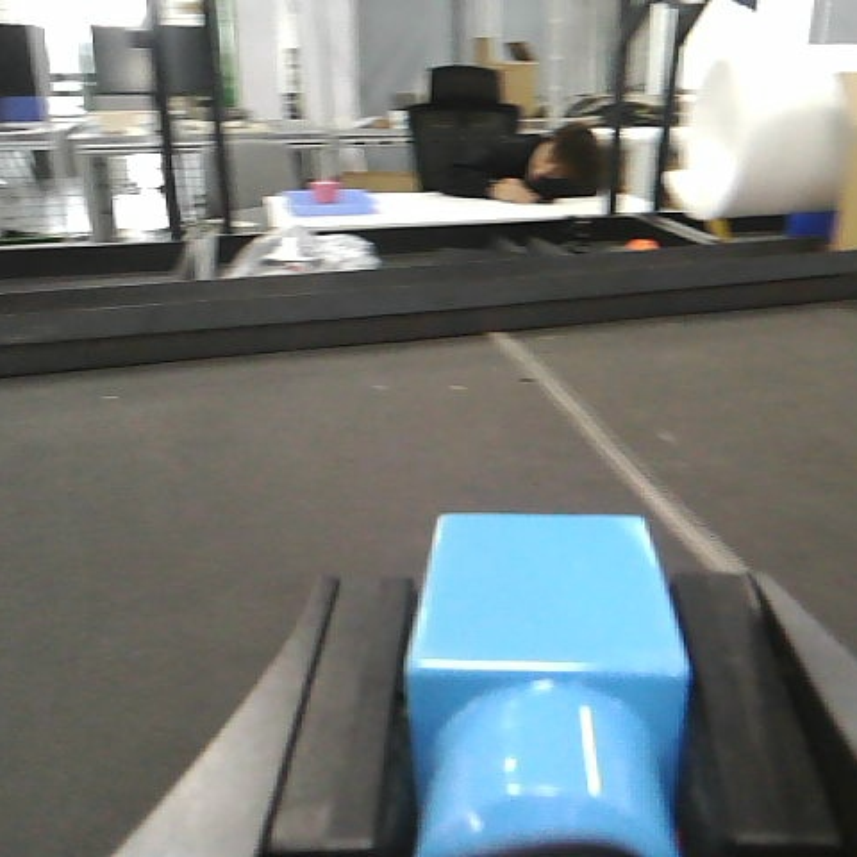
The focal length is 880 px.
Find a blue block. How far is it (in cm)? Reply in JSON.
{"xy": [549, 670], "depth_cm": 9.0}
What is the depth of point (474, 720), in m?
0.09
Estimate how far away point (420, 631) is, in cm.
9.5
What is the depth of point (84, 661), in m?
0.58
